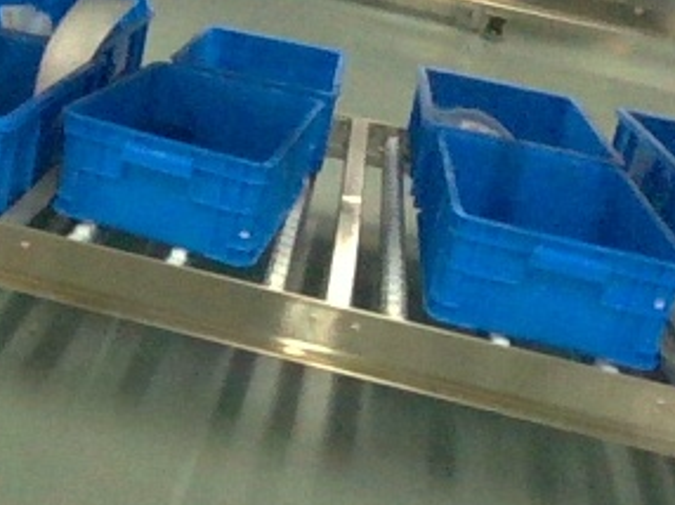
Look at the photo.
Q: Give me the depth of pixel 258,307.
A: Around 1.29 metres.
Q: Check whether the distance from the camera to pixel 536,324 exceeds 2 metres.
A: No.
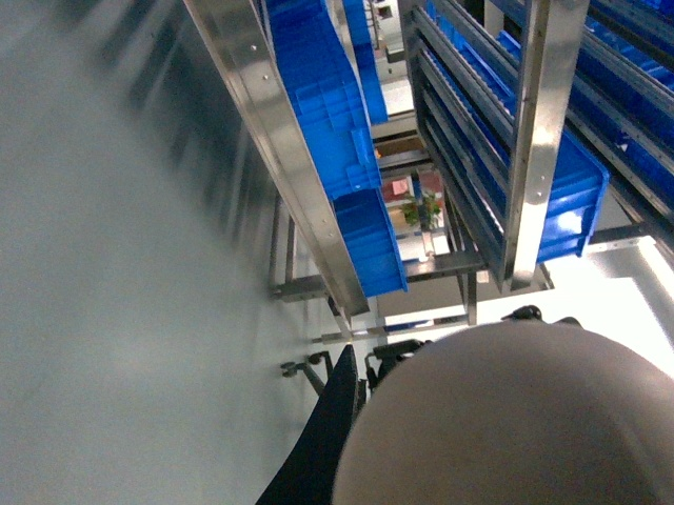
Q: Give me the depth of pixel 462,481.
A: Around 0.07 metres.
Q: Check whether the distance from the camera to pixel 590,189 exceeds 0.7 metres.
A: Yes.
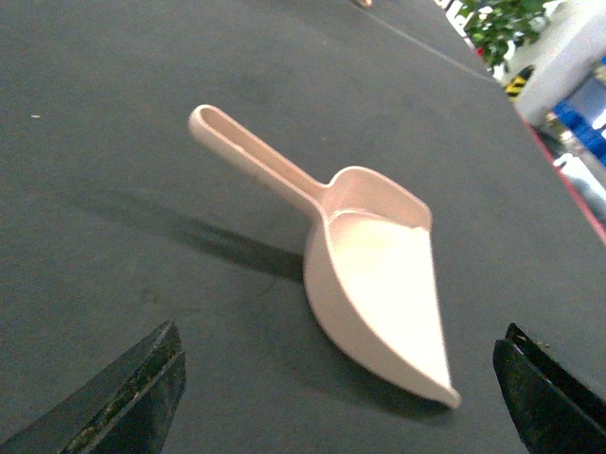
Q: Give me the depth of pixel 51,135.
A: Around 0.34 metres.
Q: Check whether the distance from the camera to pixel 545,283 exceeds 0.7 metres.
A: No.
